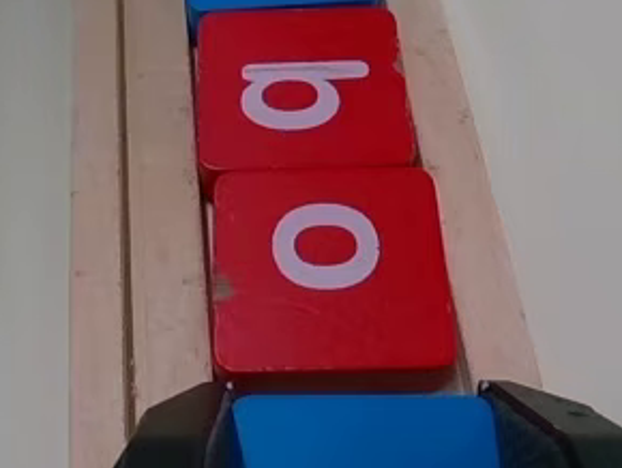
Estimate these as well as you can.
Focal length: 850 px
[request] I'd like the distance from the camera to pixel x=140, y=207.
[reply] 12.1 centimeters
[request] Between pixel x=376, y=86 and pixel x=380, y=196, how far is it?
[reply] 2.0 centimeters
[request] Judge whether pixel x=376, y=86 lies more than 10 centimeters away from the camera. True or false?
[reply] true
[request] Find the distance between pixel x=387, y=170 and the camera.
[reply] 12.0 centimeters
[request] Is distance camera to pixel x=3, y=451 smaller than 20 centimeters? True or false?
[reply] true
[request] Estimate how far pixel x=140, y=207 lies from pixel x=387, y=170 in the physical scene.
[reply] 3.5 centimeters
